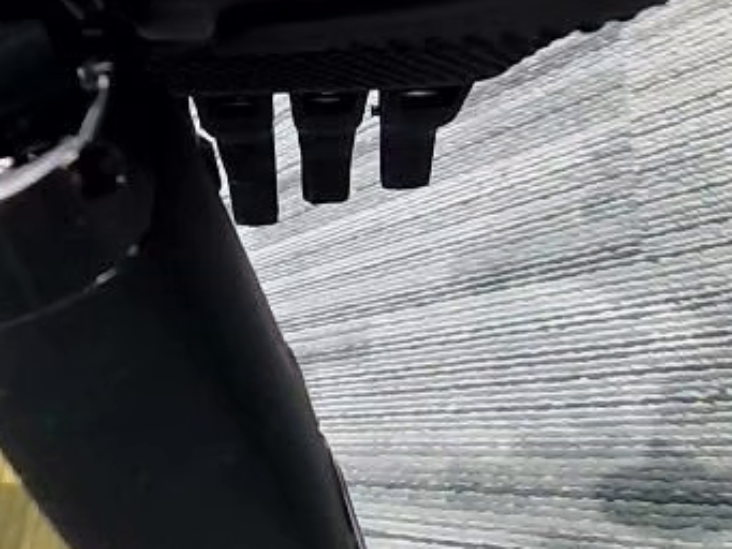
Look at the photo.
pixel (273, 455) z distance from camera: 0.073 meters
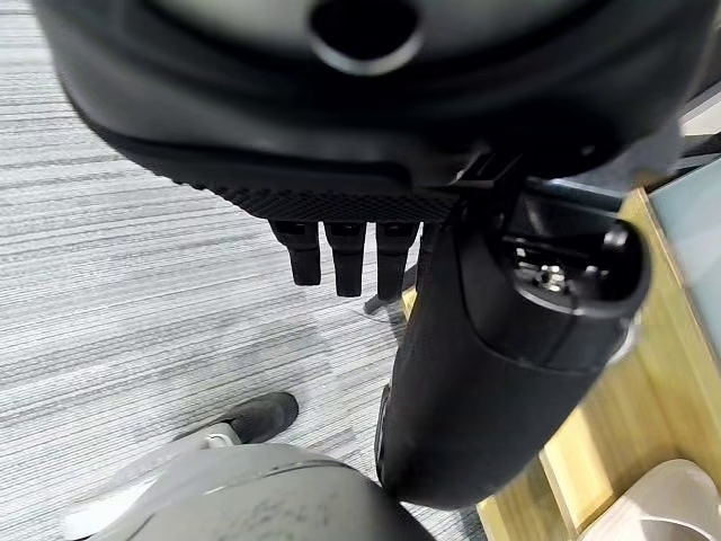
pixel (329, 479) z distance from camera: 0.087 meters
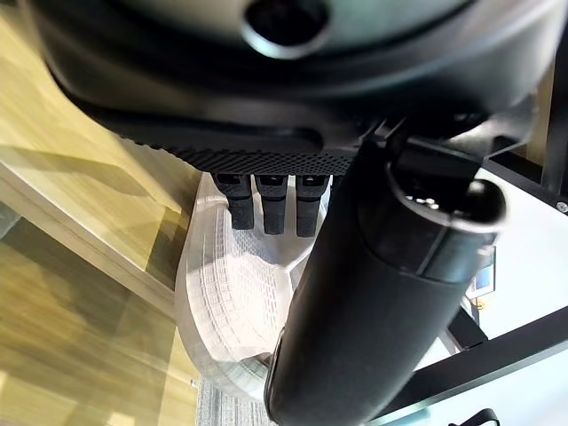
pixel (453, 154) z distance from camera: 0.051 meters
